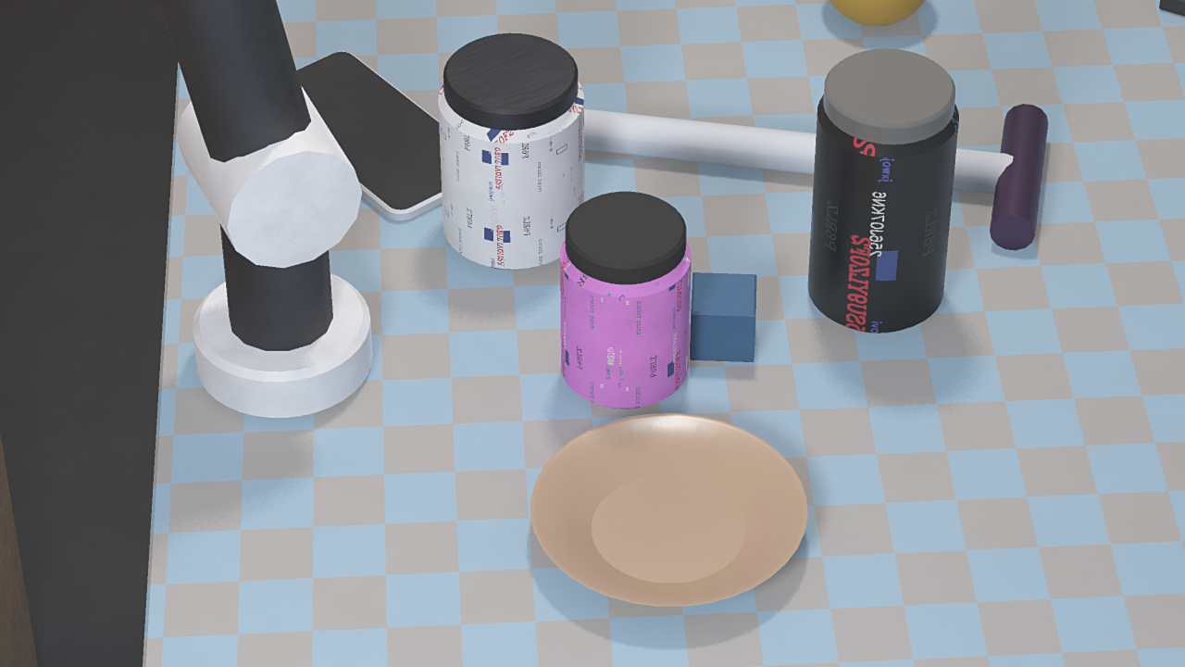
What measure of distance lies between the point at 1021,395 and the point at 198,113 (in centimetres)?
49.1

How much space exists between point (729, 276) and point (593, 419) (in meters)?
0.118

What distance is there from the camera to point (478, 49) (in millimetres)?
1927

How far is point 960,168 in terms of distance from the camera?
200.1cm

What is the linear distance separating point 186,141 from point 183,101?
0.931ft

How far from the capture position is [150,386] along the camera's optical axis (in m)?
3.170

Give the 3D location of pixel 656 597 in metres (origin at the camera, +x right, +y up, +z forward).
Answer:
(0.034, -0.138, 1.737)

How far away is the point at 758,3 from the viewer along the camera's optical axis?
2.166m

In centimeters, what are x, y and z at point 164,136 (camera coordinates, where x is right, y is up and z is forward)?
(-44.6, 20.5, 346.3)

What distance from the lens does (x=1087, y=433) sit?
1855mm

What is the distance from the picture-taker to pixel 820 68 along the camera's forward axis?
211.3 cm

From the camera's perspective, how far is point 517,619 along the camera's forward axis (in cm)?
174.7

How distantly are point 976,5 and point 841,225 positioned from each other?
34.9cm

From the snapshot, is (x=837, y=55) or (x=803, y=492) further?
(x=837, y=55)

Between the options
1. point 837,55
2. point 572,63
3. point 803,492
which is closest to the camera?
point 803,492

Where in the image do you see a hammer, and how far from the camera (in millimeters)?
(796, 155), 2014 millimeters

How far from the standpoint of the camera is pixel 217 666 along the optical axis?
5.650ft

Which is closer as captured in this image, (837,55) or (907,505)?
(907,505)

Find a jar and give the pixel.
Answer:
(625, 300)
